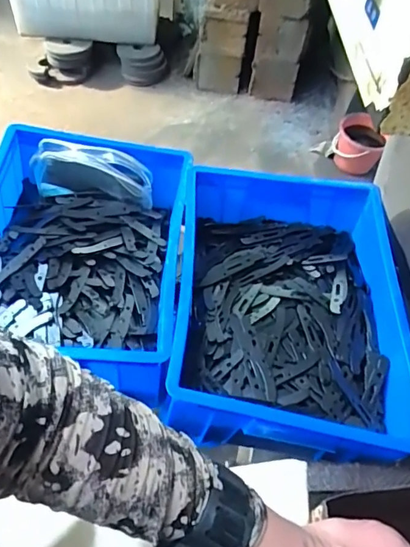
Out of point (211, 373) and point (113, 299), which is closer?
point (211, 373)

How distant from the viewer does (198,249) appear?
74.6 centimetres

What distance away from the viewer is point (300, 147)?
84.19 inches

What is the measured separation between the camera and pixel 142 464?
0.281 metres

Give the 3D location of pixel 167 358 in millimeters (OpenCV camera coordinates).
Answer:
(-42, 96, 527)

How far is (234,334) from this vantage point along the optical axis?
0.646 meters

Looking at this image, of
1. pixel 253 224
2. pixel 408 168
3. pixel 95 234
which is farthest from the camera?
pixel 253 224

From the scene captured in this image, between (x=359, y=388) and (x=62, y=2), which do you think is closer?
(x=359, y=388)

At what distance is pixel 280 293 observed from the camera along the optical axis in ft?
2.306

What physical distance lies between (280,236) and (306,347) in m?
0.201

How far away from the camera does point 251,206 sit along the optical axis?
2.620 ft

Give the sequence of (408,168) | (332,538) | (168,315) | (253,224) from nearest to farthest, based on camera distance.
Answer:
(332,538), (168,315), (408,168), (253,224)

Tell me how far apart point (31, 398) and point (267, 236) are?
0.566 m

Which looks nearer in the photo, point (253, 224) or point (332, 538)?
point (332, 538)

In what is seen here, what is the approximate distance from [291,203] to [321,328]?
0.757 feet

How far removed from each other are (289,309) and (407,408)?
204 millimetres

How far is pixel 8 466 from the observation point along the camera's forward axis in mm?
255

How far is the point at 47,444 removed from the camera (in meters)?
0.258

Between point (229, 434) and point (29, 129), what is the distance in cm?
55.3

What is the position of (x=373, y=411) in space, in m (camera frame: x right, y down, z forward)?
(0.212, 0.173, 0.595)

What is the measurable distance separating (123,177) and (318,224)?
34.0 cm

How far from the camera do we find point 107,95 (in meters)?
2.123

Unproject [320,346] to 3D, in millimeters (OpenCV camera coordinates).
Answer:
(158, 100, 646)
